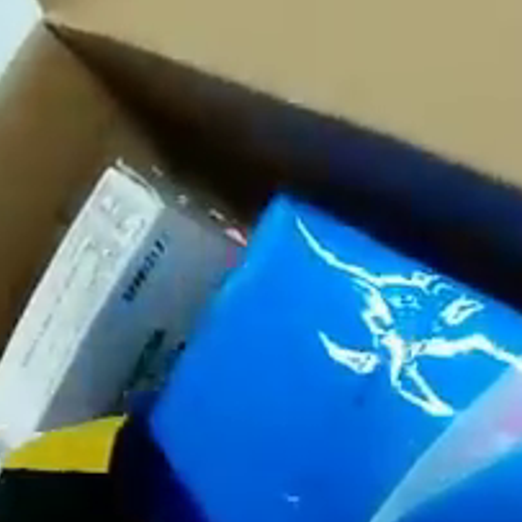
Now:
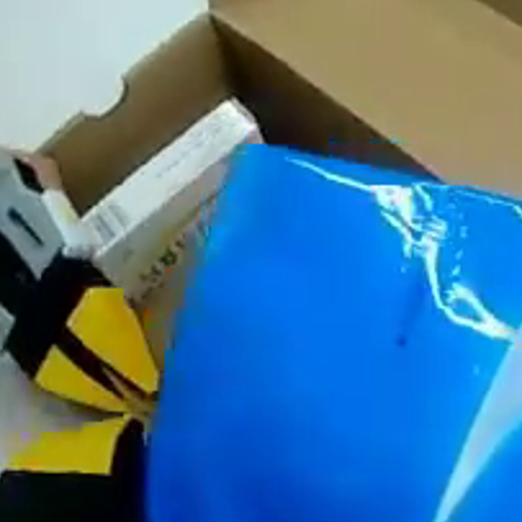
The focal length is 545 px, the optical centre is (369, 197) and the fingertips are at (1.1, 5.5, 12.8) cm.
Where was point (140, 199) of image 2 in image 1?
[13, 409]
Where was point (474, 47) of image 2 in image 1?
out of view
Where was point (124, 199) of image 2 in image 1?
out of view
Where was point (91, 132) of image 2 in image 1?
out of view
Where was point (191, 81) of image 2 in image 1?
[63, 147]
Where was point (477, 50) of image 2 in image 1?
out of view
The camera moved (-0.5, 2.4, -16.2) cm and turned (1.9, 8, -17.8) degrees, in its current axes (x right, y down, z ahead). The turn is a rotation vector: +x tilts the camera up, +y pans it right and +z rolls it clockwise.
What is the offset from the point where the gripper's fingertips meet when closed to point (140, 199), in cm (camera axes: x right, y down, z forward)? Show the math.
Same point in image 1: (13, 409)
Lens distortion: too large to triangulate
Depth by eye ≈ 26.0 cm
Right of the camera ≈ -11.7 cm
Down from the camera ≈ 0.1 cm
From the fingertips = (right, down, depth) - fingertips = (-11.7, 0.1, 26.0) - (1.1, 5.5, 12.8) = (-12.8, -5.4, 13.2) cm
Would the fingertips close on that exact spot? no
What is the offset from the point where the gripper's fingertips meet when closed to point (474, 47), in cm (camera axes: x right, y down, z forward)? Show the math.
Same point in image 1: out of view, so can't triangulate
Depth by eye ≈ 30.2 cm
Right of the camera ≈ 6.0 cm
Down from the camera ≈ -8.7 cm
From the fingertips = (right, down, depth) - fingertips = (6.0, -8.7, 30.2) - (1.1, 5.5, 12.8) = (4.9, -14.2, 17.4) cm
Would the fingertips close on that exact spot? no
